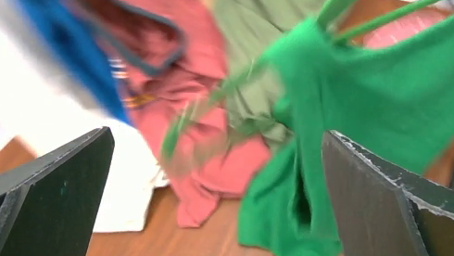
Counting only the direction the gripper points, the cloth at (403, 97) is ahead of the jaw tips by 12cm.
I need to move sideways to line up with the cloth at (403, 97), and the move is 16cm right.
